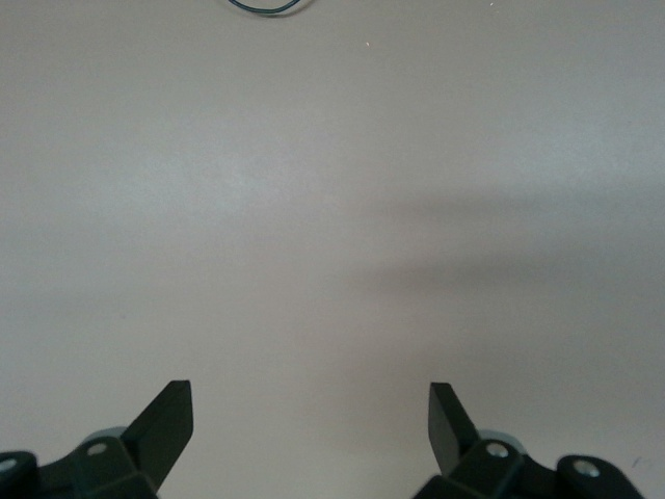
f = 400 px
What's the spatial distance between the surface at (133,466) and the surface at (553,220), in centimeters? 57.6 cm
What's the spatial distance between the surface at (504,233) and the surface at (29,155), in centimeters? 67.9 cm
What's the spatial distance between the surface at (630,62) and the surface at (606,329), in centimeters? 35.5 cm
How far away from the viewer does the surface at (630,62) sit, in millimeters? 518 mm
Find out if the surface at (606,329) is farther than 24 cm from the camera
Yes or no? yes
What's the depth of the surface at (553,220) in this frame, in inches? 21.5 in
